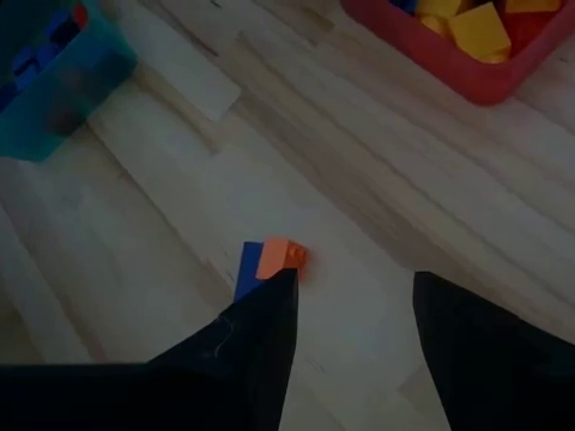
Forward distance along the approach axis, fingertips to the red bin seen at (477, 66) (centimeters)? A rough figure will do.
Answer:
Around 16 cm forward.
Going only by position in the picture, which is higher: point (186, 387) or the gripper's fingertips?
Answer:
In the picture, the gripper's fingertips appear higher than point (186, 387).
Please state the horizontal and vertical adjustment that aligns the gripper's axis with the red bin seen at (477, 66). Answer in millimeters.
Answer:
It's 82 mm right and 59 mm up.
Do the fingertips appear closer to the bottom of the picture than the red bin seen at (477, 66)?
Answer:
Yes.
